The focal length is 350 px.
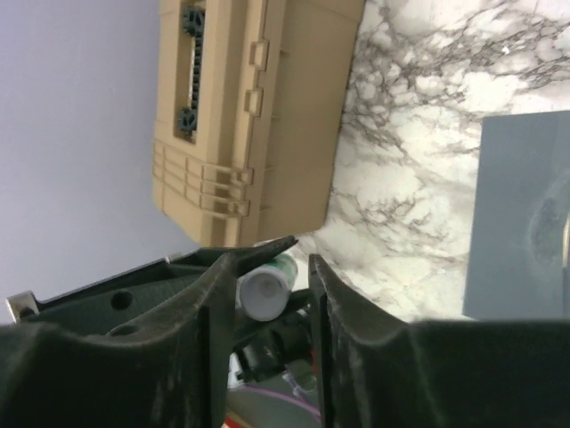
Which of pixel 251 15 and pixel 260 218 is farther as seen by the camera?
pixel 260 218

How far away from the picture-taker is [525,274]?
0.346 meters

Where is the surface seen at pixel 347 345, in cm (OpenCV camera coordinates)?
(1.1, 2.3, 6.1)

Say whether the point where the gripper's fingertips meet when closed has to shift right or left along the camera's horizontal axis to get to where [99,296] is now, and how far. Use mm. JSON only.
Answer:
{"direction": "left", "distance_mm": 76}

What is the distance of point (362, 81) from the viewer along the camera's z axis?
1.605ft

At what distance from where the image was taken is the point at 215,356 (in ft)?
0.334

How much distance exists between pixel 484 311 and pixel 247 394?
618 millimetres

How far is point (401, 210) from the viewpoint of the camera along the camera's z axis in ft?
1.494

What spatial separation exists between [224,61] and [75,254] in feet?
1.571

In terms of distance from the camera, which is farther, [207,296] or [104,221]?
[104,221]

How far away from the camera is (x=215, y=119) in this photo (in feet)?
1.283

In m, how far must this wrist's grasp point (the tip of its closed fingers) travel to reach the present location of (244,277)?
0.016

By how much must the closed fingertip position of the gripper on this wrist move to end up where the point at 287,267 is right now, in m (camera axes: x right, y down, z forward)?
(0.006, 0.004, 0.012)

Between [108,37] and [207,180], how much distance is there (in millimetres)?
370

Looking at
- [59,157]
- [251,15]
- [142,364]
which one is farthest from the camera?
[59,157]

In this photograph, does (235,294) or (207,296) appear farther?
(235,294)

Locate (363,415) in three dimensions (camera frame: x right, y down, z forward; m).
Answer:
(0.013, 0.035, 0.061)

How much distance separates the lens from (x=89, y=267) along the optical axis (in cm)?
65.7

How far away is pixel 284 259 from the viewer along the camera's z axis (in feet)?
0.539

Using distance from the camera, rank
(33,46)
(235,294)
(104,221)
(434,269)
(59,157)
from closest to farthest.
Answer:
(235,294), (434,269), (33,46), (59,157), (104,221)

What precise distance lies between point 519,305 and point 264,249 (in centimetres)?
32.1

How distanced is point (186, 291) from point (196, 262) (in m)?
0.102

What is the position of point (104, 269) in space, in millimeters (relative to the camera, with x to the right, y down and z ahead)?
(-356, 103, 674)

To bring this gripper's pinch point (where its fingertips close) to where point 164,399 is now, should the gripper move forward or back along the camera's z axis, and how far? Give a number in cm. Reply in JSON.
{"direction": "back", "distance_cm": 8.5}

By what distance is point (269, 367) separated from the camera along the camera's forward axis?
0.523 metres

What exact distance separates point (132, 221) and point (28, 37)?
33.4cm

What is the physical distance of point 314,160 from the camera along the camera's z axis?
1.648 feet
